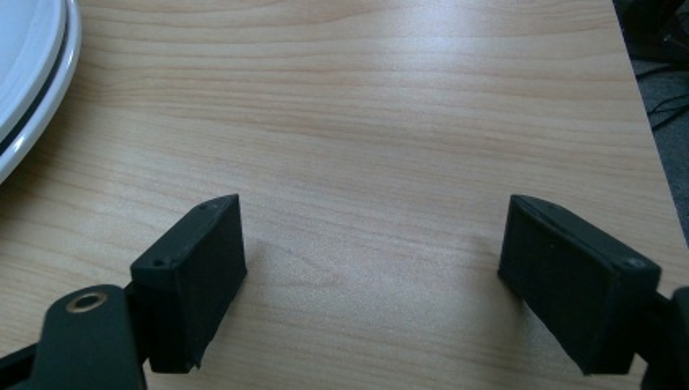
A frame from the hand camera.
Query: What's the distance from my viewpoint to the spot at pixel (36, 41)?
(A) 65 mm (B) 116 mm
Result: (B)
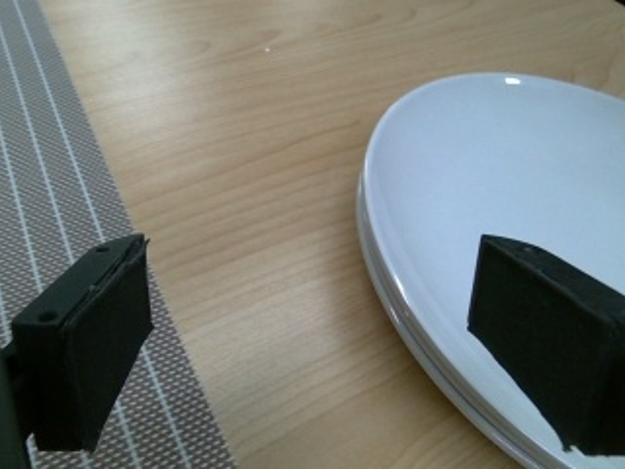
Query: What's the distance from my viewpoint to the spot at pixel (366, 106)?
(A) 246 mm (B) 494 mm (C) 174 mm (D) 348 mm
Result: (A)
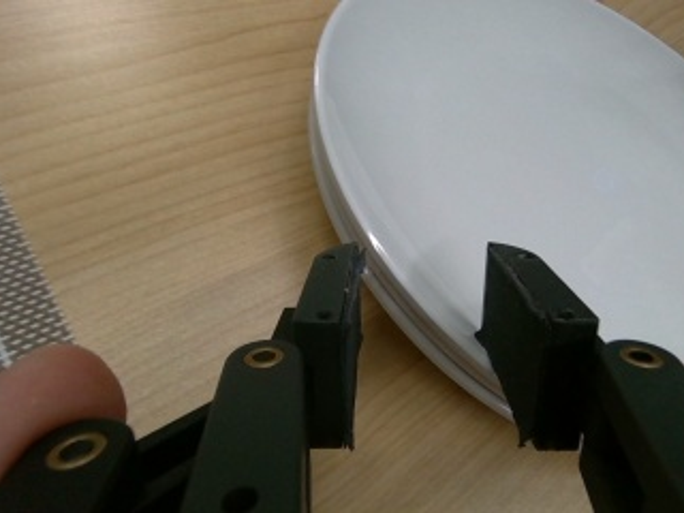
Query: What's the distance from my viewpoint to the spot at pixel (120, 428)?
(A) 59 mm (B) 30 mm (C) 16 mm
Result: (A)
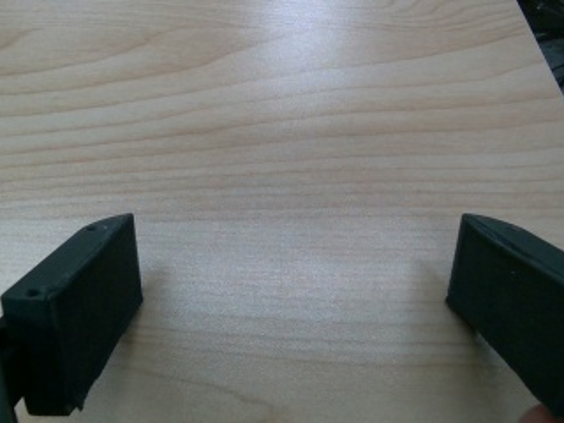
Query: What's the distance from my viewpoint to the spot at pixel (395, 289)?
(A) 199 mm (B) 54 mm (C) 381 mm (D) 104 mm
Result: (D)
